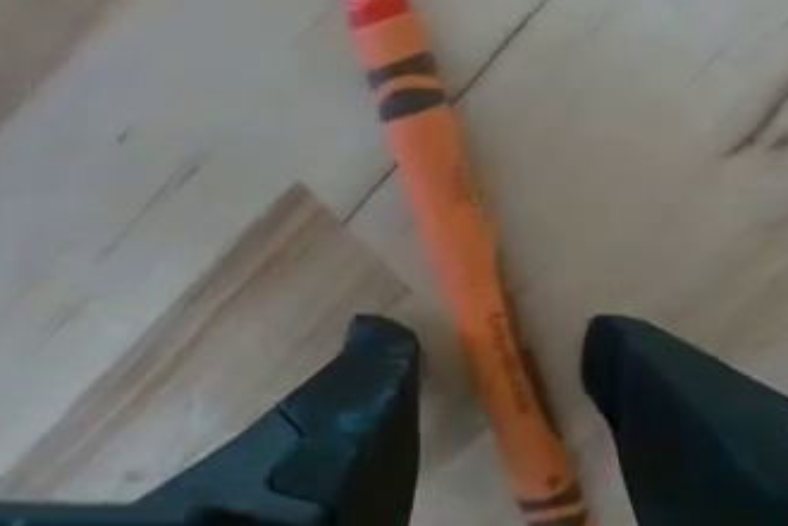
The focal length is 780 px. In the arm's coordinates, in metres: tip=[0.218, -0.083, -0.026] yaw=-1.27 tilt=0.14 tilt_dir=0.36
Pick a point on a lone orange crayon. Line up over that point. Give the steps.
Lone orange crayon: pixel (457, 237)
Going straight down, the gripper lands at: (527, 354)
Gap right in the image: about -0.010 m
Gap up in the image: about 0.019 m
Image right, in the arm's axes = (cos(yaw), sin(yaw)) = (cos(-1.27), sin(-1.27)) = (0.296, -0.955)
Image up, in the arm's axes = (-sin(yaw), cos(yaw)) = (0.955, 0.296)
Move = gap right * image right + gap up * image up = -0.010 * (0.296, -0.955) + 0.019 * (0.955, 0.296) = (0.015, 0.015) m
Goal = tip + move = (0.218, -0.083) + (0.015, 0.015) = (0.233, -0.068) m
Distance to move = sqrt(0.015^2 + 0.015^2) = 0.021 m
Lined up already (within 0.02 m)? 0.021 >= 0.02, so no
